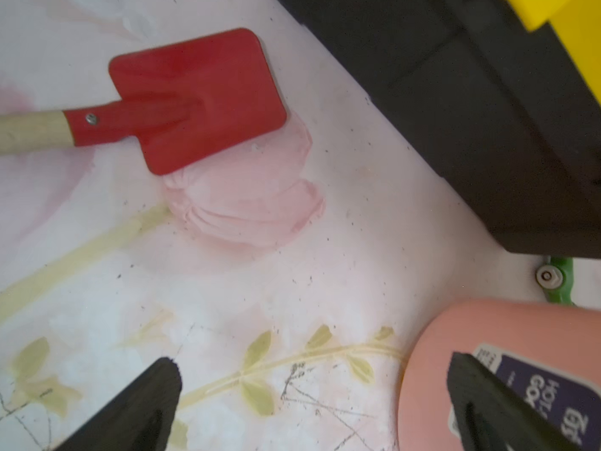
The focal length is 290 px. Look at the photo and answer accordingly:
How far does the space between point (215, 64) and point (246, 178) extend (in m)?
0.069

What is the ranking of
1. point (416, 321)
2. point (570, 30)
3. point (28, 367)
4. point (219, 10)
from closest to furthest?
point (570, 30) < point (28, 367) < point (219, 10) < point (416, 321)

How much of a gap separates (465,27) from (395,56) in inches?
2.21

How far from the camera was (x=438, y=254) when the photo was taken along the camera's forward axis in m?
0.257

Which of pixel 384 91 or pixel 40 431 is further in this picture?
pixel 384 91

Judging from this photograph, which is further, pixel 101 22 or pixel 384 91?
pixel 384 91

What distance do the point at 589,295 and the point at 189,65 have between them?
497mm

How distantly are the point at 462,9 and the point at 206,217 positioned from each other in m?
0.173

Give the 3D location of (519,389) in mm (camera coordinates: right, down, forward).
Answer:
(112, 78, 144)

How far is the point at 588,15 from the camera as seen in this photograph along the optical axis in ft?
0.339

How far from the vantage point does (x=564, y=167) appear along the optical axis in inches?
6.56

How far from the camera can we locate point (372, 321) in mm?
227

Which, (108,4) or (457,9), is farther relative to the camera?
(108,4)

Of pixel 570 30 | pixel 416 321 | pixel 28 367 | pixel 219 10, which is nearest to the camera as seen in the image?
pixel 570 30

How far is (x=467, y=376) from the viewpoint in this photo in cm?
8.6

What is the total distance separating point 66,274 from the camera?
0.159m

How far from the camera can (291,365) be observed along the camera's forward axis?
0.660ft

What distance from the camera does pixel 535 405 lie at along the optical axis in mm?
135

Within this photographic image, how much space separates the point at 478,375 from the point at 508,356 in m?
0.107

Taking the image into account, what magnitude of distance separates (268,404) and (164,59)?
214 mm

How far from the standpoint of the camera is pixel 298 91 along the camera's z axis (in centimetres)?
21.3

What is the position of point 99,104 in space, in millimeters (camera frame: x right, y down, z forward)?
(-115, -66, 168)

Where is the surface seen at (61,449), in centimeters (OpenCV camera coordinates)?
(-5.0, 4.4, 6.6)
